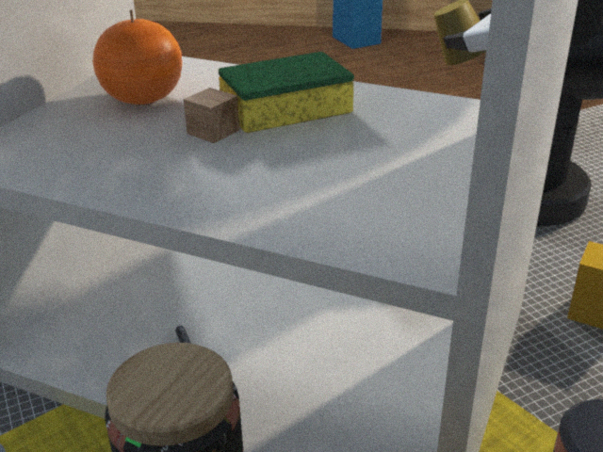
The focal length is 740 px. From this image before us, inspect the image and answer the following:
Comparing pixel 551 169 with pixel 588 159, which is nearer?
pixel 551 169

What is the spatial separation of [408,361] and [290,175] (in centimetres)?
21.8

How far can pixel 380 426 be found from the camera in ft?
1.924

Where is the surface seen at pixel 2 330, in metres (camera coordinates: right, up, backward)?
(-0.266, -0.093, -0.660)

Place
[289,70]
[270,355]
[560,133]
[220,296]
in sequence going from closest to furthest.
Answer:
1. [289,70]
2. [270,355]
3. [220,296]
4. [560,133]

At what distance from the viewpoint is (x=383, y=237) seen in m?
0.463

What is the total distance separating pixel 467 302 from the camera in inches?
16.17

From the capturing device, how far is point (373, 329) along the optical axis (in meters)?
0.685

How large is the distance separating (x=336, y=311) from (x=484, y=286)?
12.49 inches

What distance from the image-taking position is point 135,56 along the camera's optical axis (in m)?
0.599

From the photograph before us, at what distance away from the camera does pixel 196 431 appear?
17.11 inches

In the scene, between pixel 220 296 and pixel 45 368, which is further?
pixel 220 296

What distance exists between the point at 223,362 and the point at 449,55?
0.851 metres

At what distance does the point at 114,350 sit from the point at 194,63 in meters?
0.285

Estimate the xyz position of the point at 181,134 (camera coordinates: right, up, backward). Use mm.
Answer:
(-96, 73, -593)

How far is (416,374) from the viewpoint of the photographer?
0.635 meters

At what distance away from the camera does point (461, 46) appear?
1125 millimetres
